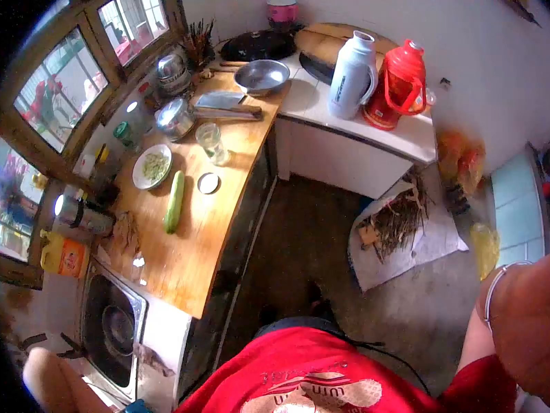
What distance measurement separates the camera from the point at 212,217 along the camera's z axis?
608mm

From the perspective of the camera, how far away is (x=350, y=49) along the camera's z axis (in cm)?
49.3

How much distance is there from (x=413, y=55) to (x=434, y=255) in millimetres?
1371

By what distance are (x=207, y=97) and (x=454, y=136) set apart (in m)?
1.803

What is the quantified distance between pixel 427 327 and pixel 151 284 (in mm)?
1620

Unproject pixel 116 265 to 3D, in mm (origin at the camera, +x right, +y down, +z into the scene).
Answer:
(-555, 191, 554)

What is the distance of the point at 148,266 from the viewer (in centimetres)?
56.2

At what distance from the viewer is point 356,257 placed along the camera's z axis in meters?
1.238

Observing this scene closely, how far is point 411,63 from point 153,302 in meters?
1.095

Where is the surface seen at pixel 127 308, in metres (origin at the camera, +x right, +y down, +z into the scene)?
(-0.522, 0.336, 0.530)

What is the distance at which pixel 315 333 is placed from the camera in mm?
386

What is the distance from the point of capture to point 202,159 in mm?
673

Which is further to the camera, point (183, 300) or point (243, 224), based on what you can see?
point (243, 224)

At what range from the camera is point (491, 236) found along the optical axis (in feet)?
3.594

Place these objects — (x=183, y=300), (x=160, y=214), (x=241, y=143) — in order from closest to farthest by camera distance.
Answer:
(x=183, y=300), (x=160, y=214), (x=241, y=143)

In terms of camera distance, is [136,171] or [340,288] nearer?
[136,171]

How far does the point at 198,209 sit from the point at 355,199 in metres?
1.023

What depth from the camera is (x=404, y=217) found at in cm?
125.8

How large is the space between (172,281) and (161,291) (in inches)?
2.14

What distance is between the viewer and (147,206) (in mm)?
619

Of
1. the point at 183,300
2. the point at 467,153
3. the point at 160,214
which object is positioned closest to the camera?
the point at 183,300

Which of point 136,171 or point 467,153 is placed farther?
point 467,153

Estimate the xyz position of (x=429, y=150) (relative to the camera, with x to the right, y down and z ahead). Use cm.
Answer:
(65.7, -25.3, 70.5)
